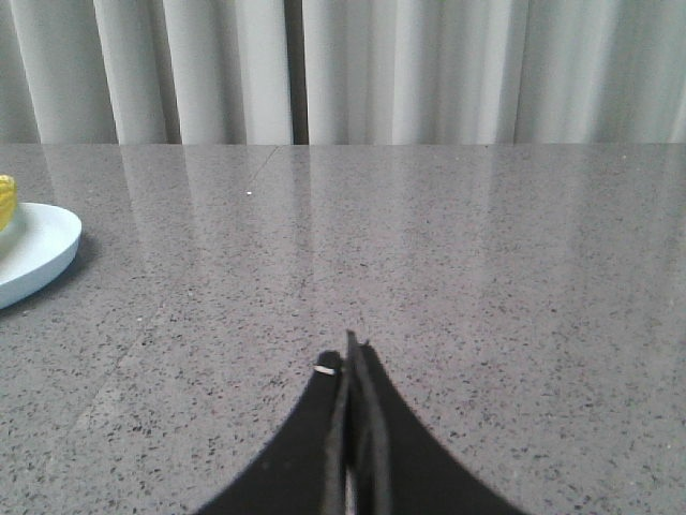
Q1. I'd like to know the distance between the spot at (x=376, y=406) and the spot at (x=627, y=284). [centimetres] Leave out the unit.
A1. 30.6

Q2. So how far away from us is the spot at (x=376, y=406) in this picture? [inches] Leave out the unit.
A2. 3.4

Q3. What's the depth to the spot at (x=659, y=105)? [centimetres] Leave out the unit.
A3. 65.8

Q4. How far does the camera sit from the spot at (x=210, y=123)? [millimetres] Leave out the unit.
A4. 718

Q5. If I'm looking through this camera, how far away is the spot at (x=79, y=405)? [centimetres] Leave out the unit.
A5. 24.3

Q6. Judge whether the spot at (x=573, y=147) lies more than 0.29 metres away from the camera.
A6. yes

